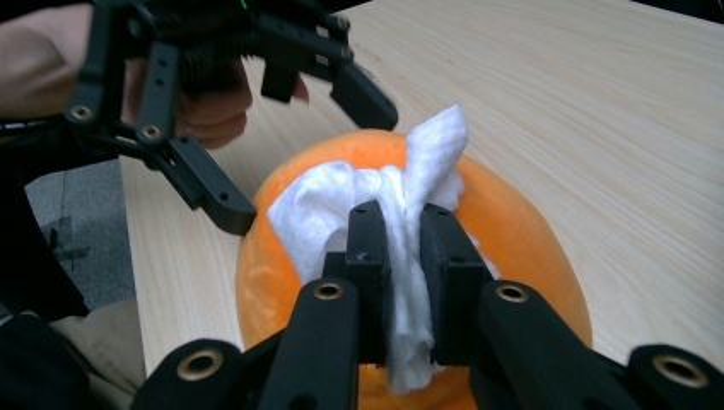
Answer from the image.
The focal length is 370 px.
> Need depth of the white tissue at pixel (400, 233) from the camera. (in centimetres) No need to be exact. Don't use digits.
Nine centimetres
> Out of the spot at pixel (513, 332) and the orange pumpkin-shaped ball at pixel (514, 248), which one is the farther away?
The orange pumpkin-shaped ball at pixel (514, 248)
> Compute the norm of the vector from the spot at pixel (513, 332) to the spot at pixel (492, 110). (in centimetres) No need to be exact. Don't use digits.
Thirty-one centimetres
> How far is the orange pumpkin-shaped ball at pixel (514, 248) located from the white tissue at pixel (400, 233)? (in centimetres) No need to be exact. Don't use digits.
Four centimetres
